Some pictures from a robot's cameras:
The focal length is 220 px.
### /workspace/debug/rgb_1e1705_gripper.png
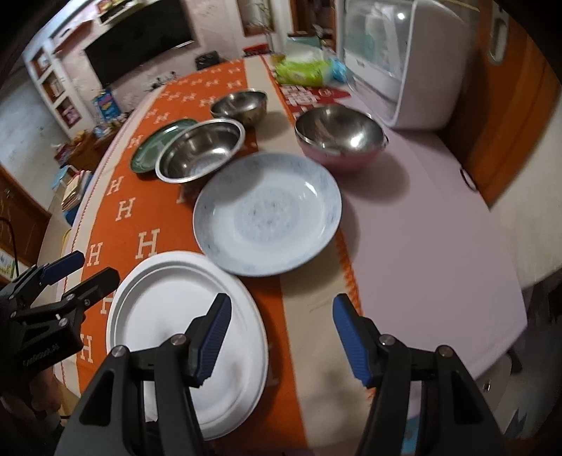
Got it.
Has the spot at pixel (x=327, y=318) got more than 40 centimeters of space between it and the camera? No
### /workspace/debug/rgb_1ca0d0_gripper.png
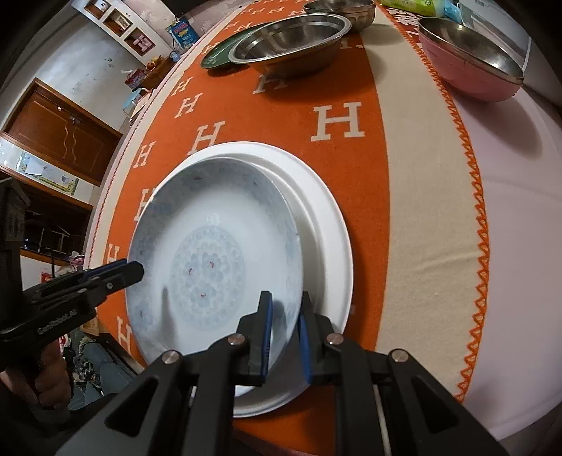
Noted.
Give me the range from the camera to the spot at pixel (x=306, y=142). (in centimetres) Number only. 16.7
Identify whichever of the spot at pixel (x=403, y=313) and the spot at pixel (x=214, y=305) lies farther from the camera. spot at pixel (x=214, y=305)
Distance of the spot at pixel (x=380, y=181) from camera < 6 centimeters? No
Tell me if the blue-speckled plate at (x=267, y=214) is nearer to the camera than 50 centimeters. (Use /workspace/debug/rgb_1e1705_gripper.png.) Yes
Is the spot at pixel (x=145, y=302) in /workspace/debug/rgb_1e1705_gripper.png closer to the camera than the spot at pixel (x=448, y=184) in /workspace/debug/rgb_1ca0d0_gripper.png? No
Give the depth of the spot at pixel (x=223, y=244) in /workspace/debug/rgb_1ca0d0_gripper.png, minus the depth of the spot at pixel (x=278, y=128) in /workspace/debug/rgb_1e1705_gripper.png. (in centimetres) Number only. -20.6
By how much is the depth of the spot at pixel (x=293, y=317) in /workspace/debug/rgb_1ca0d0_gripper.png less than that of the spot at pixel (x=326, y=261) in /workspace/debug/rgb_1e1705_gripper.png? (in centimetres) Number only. 12.9
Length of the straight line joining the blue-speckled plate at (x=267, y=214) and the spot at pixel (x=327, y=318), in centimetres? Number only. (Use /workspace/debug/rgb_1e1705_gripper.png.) 14.2
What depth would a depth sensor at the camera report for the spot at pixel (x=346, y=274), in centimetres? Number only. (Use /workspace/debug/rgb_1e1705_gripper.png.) 22.5
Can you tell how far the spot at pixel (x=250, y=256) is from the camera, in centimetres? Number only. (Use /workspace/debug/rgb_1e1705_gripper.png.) 24.0
